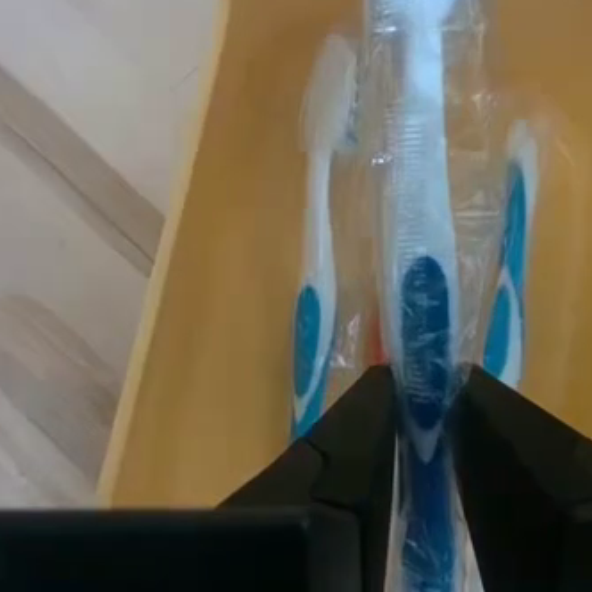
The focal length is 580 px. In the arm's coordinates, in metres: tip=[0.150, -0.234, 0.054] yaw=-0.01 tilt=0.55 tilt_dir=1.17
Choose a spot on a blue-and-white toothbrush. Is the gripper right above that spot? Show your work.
Blue-and-white toothbrush: at (316, 309)
Spot straight below the gripper: (427, 377)
Offset right in the picture ≈ -0.017 m
Offset up in the picture ≈ 0.016 m
Picture right, in the arm's axes = (cos(yaw), sin(yaw)) = (cos(-0.01), sin(-0.01)) = (1.000, -0.010)
Picture up, in the arm's axes = (-sin(yaw), cos(yaw)) = (0.010, 1.000)
Move = offset right * picture right + offset up * picture up = -0.017 * (1.000, -0.010) + 0.016 * (0.010, 1.000) = (-0.017, 0.016) m
Target = tip + move = (0.150, -0.234) + (-0.017, 0.016) = (0.133, -0.218) m
Distance to move = sqrt((-0.017)^2 + 0.016^2) = 0.023 m
Lined up (within 0.02 m)? 0.023 >= 0.02, so no
